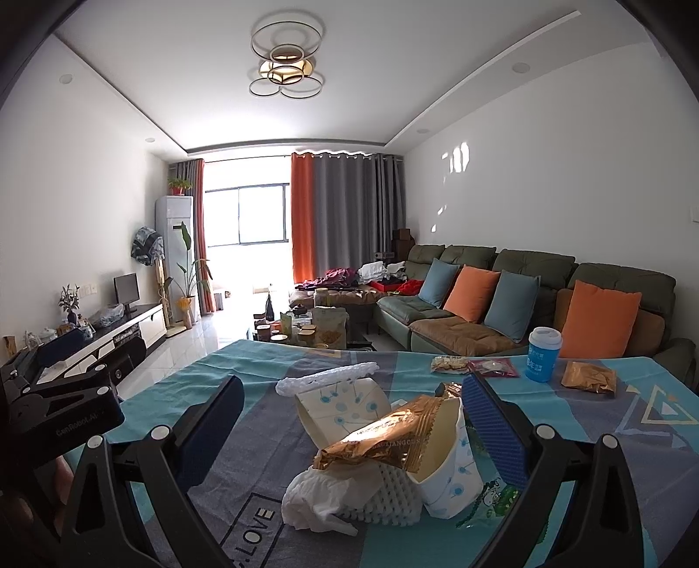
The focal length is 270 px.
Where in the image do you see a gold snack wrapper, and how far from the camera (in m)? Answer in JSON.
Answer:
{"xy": [380, 437], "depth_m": 0.156}

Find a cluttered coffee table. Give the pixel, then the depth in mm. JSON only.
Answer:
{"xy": [314, 332], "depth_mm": 1175}

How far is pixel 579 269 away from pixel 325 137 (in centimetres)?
332.5

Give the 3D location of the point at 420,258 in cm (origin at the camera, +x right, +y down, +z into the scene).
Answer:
(79.1, -52.1, 301.1)

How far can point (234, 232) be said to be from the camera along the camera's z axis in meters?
3.888

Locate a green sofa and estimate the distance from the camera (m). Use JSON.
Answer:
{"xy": [537, 268], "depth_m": 1.441}

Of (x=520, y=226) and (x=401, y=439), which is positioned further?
(x=520, y=226)

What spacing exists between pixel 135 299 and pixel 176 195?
5.151ft

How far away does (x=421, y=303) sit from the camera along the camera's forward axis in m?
2.282

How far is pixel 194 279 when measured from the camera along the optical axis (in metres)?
3.246

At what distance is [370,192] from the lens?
3.829 m

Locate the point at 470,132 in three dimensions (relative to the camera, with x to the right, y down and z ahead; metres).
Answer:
(1.224, -1.769, 2.172)

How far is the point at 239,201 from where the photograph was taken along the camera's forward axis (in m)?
3.783

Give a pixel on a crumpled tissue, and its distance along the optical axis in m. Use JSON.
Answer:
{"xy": [319, 498], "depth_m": 0.152}

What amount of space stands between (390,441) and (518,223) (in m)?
2.220

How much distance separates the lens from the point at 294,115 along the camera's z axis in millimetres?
2429

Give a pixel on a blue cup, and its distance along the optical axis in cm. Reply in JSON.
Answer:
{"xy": [544, 354], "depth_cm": 32.9}

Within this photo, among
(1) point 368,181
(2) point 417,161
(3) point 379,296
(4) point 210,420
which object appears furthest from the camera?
(1) point 368,181

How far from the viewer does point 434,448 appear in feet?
0.469

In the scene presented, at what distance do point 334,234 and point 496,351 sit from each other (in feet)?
10.124

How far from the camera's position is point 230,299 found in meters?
4.138

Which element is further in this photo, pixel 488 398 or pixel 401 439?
pixel 401 439
